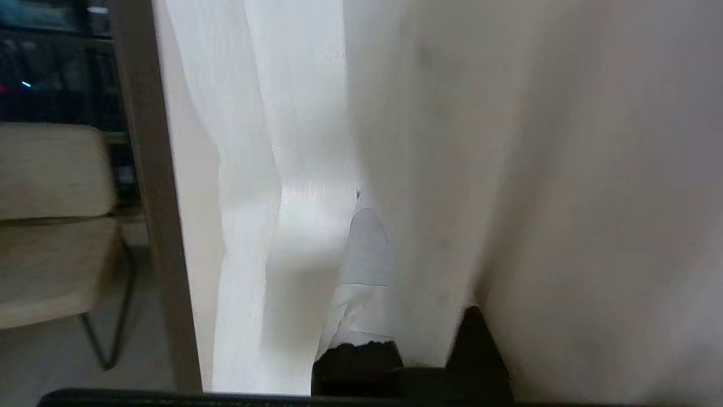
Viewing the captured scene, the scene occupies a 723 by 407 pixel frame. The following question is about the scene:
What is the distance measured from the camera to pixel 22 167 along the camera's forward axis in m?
1.37

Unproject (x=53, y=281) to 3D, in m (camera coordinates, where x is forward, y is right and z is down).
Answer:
(1.192, -1.019, 0.248)

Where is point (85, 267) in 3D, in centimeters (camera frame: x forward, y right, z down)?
(125.8, -96.5, 21.1)

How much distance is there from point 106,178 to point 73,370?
73.7 centimetres

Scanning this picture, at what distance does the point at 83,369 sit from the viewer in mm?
1331

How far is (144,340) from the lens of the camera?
4.820ft

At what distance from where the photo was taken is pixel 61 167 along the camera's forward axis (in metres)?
1.41

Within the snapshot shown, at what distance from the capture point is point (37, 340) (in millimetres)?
1405

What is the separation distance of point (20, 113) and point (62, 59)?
0.977 ft

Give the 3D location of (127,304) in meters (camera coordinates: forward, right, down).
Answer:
(1.606, -1.041, 0.437)

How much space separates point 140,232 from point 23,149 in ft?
1.91

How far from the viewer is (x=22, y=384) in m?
1.26

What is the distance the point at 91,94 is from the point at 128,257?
0.77m

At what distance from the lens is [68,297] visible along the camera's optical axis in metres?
1.15

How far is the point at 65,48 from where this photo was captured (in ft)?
4.68

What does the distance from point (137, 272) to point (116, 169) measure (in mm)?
523

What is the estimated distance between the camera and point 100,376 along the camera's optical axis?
132.0cm

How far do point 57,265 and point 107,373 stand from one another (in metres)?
0.43
